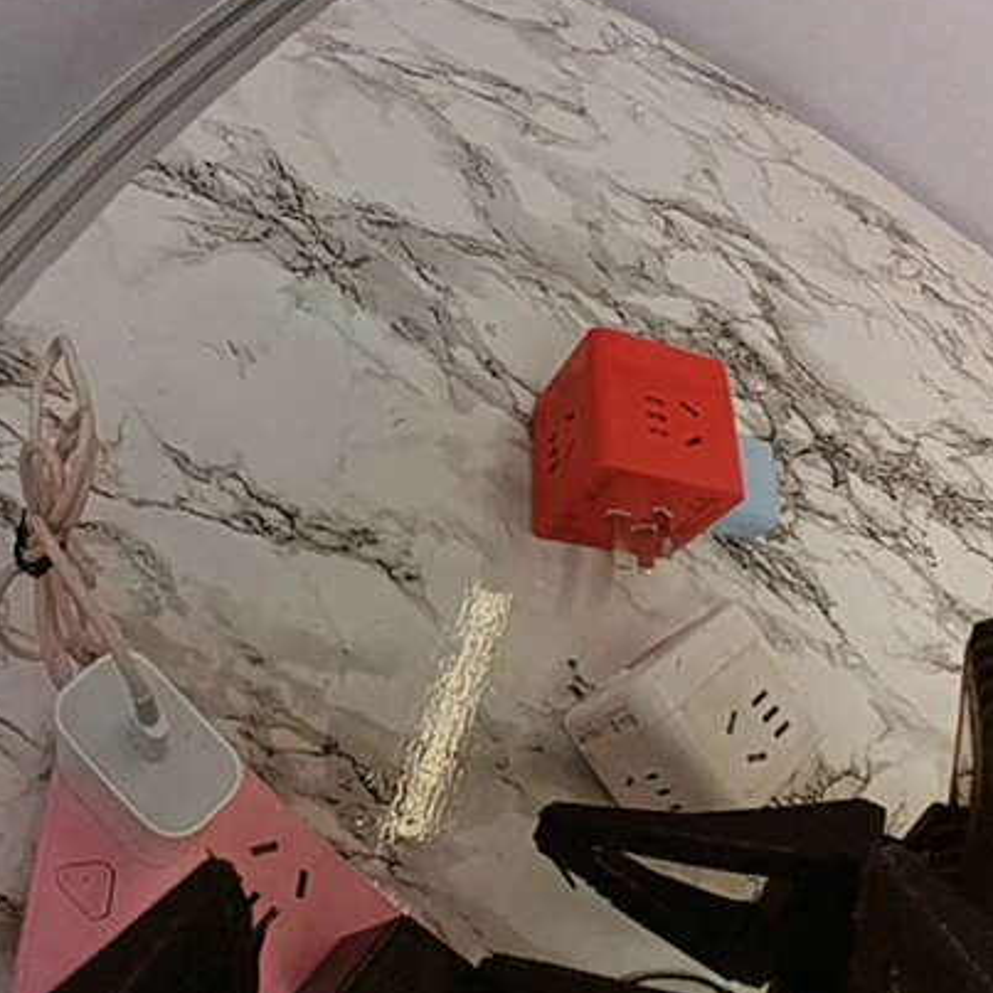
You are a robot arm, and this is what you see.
To nudge the white plug block at x=698, y=728 with the gripper, which way should the gripper head, right or left, from the camera's view?
Right
Cropping away the lower part of the picture bit by bit, which of the red cube adapter or the white plug block at x=698, y=728 is the last to remain?
The red cube adapter
